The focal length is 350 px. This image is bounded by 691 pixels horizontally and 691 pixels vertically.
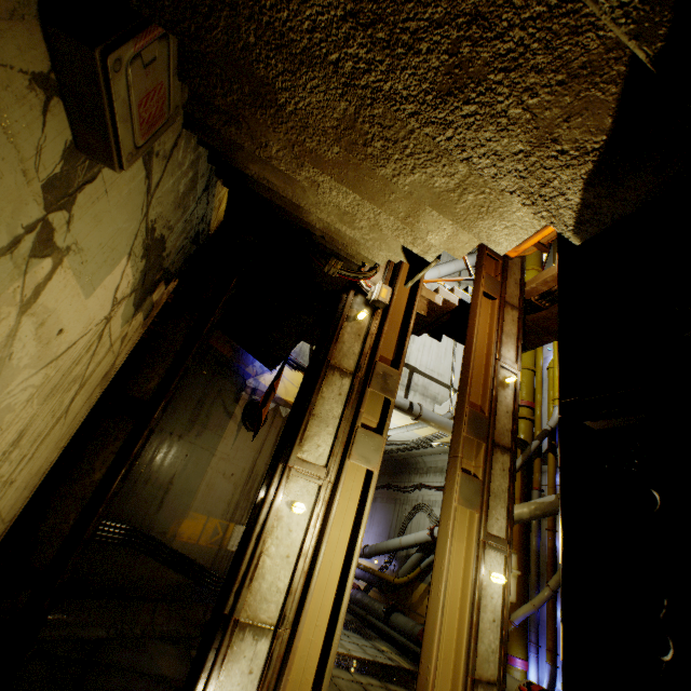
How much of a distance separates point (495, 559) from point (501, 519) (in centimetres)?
56

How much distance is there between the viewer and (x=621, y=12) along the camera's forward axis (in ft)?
2.07

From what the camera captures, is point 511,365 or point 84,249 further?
point 511,365

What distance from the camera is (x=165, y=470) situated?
7008 mm

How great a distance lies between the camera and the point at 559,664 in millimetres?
9242

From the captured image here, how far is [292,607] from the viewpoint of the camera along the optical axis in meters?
3.66

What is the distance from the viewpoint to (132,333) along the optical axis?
3566mm

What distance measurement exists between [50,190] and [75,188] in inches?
6.5

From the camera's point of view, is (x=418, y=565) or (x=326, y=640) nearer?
(x=326, y=640)

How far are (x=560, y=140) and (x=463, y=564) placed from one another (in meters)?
5.32

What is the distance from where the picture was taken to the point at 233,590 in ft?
11.6

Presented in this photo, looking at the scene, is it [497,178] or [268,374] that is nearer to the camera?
[497,178]

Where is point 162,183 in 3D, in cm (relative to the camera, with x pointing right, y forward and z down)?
(-136, 258, -121)

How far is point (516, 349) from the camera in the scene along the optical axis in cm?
670

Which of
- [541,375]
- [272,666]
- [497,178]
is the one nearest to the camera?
[497,178]

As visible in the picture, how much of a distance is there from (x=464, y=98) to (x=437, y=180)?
49cm

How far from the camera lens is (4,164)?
1276 mm

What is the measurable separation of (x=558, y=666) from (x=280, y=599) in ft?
33.1

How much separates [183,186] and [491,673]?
653 centimetres

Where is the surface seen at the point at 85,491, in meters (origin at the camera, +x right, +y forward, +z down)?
(-2.49, 3.31, 1.40)

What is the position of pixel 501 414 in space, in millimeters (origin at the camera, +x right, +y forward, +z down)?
(2690, 5957, 1182)

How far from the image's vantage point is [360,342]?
5.23 m

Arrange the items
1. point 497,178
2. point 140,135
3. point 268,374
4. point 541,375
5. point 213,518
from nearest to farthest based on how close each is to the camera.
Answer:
point 497,178 → point 140,135 → point 213,518 → point 268,374 → point 541,375
